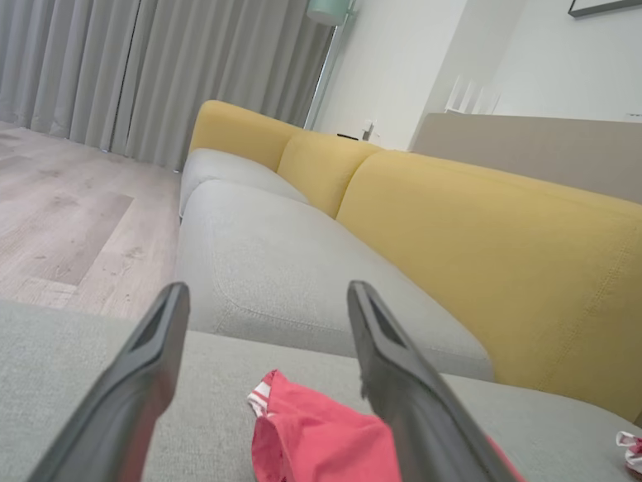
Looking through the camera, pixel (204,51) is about 326cm away.
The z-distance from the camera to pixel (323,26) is 351cm.
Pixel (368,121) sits 246cm from the camera.
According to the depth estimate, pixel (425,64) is 201cm from the camera.
